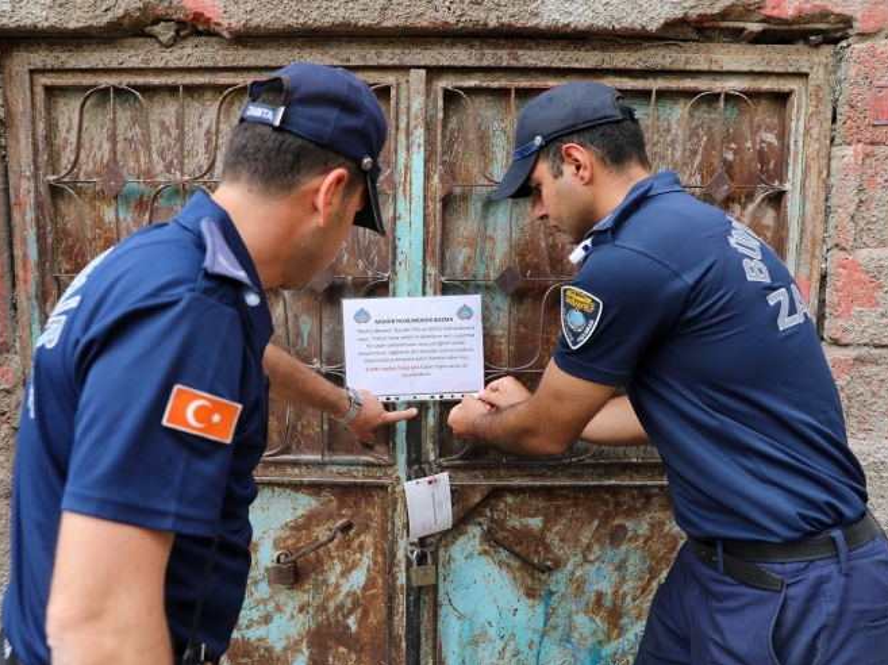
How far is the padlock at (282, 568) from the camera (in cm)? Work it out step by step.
Edges: (282, 549), (282, 585)
Real span ~ 11.6 cm
Apparent span = 585 - 549 = 36 px
Focal length ~ 720 px
Distance from the camera = focal length * real span / apparent span = 720 * 11.6 / 36 = 232.0 cm
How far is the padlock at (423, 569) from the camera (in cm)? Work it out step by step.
Edges: (418, 547), (418, 587)
Real span ~ 12.5 cm
Apparent span = 587 - 547 = 40 px
Distance from the camera = focal length * real span / apparent span = 720 * 12.5 / 40 = 225.0 cm
